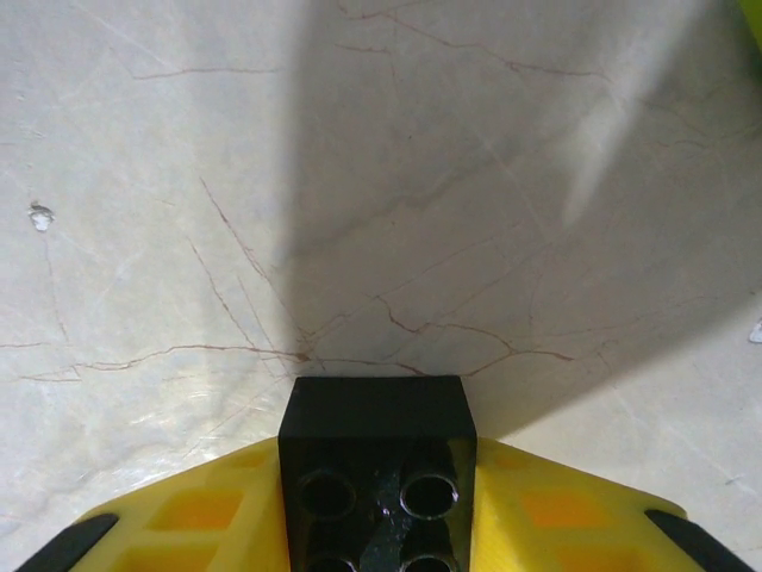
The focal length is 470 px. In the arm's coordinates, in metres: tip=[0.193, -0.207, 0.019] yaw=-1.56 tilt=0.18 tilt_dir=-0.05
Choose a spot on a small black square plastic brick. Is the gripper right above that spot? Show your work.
Small black square plastic brick: pixel (376, 411)
Where the gripper would land: (378, 464)
Offset right in the picture ≈ 0.000 m
Offset up in the picture ≈ 0.016 m
Picture right, in the arm's axes = (cos(yaw), sin(yaw)) = (cos(-1.56), sin(-1.56)) = (0.011, -1.000)
Picture up, in the arm's axes = (-sin(yaw), cos(yaw)) = (1.000, 0.011)
Move = offset right × picture right + offset up × picture up = 0.000 × (0.011, -1.000) + 0.016 × (1.000, 0.011) = (0.016, 0.000) m
New position = tip + move = (0.193, -0.207) + (0.016, 0.000) = (0.209, -0.207) m
Length of the move = √(0.016² + 0.000²) = 0.016 m
Lined up (within 0.02 m)? 0.016 < 0.02, so yes
